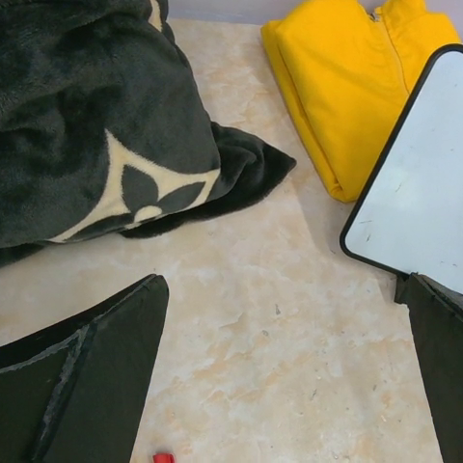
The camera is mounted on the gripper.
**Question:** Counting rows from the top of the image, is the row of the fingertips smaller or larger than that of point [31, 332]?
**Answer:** Smaller.

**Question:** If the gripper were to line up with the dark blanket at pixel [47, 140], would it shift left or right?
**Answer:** left

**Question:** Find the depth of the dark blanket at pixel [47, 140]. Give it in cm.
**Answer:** 24.5

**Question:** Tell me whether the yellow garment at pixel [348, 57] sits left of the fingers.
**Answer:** No.

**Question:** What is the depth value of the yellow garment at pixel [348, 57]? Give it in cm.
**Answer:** 51.4

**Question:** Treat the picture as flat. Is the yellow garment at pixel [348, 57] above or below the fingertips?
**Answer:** Above.

